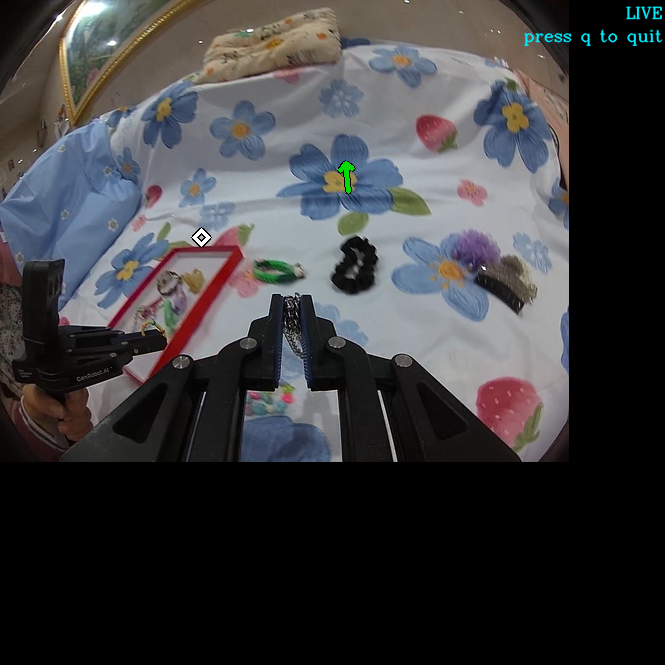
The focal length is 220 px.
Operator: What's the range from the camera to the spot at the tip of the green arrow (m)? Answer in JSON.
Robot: {"result_m": 0.491}
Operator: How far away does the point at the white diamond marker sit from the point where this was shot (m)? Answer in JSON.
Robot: {"result_m": 0.513}
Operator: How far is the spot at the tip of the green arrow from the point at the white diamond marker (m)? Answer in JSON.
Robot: {"result_m": 0.395}
